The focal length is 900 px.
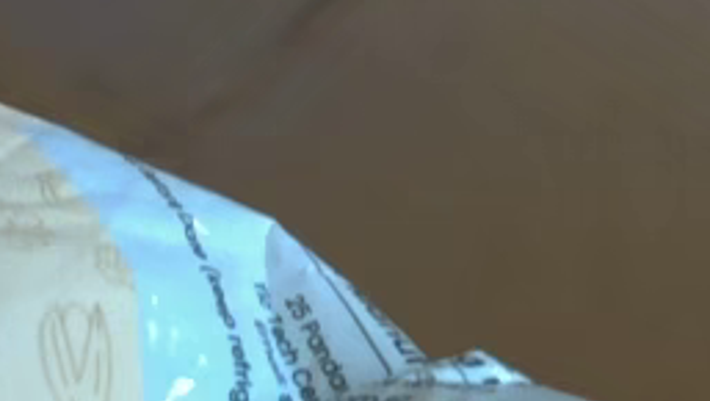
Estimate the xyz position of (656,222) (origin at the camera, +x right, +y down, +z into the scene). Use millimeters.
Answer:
(91, 7, 271)

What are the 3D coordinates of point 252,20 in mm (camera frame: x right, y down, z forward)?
(-26, -46, 236)

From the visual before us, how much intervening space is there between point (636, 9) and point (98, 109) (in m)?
0.147

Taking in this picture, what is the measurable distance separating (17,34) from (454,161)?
12.0 centimetres

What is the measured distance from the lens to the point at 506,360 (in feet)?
0.926

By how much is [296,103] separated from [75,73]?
58 mm

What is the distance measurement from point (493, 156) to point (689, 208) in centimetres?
6.5

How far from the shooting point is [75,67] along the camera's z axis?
0.235 m

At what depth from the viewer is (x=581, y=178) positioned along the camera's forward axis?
0.862 ft

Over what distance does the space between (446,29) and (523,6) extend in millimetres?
21

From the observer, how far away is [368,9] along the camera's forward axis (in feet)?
0.782

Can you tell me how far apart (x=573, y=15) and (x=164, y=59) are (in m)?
0.109

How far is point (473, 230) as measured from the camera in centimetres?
26.5

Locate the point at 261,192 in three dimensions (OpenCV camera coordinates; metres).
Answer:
(-0.026, -0.002, 0.252)

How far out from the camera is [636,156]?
0.860ft

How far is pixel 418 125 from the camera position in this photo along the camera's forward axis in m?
0.251

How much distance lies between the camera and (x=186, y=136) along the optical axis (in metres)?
0.245

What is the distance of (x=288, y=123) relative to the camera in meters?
0.246
